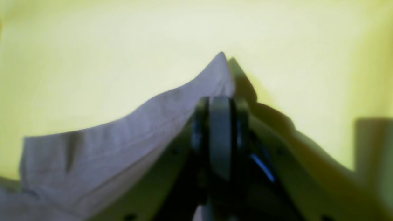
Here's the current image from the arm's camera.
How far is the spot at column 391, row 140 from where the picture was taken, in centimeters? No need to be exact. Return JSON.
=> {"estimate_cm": 11}
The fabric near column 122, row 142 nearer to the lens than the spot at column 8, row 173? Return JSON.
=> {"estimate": true}
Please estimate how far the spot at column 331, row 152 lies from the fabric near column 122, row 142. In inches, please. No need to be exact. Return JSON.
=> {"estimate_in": 5}
